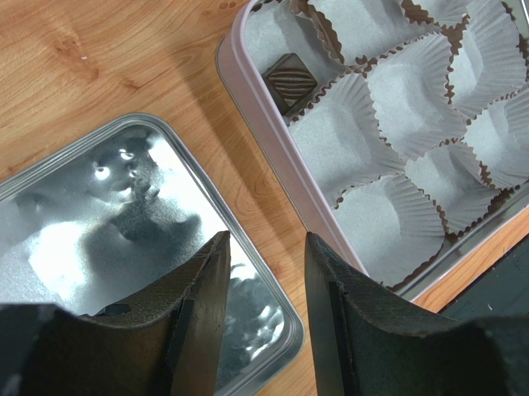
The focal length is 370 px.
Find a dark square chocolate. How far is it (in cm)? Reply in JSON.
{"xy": [291, 75], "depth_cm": 20.8}
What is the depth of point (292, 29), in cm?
21.7
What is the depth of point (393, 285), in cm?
22.9
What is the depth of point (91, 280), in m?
0.206
